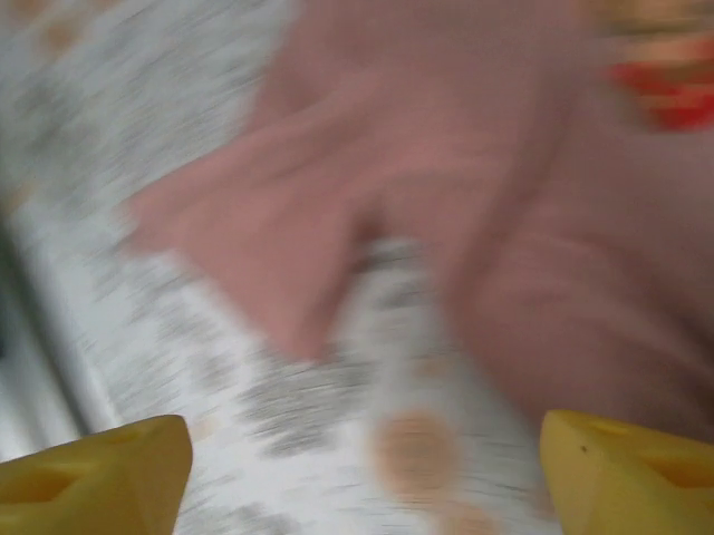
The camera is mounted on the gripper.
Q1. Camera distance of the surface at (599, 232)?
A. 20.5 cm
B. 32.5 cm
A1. A. 20.5 cm

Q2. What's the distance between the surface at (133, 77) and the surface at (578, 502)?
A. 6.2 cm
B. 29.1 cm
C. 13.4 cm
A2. B. 29.1 cm

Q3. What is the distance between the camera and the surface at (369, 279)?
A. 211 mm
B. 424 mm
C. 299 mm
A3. A. 211 mm

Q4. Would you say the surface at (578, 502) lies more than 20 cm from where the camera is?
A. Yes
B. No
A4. B. No

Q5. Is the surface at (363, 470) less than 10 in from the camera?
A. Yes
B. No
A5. A. Yes

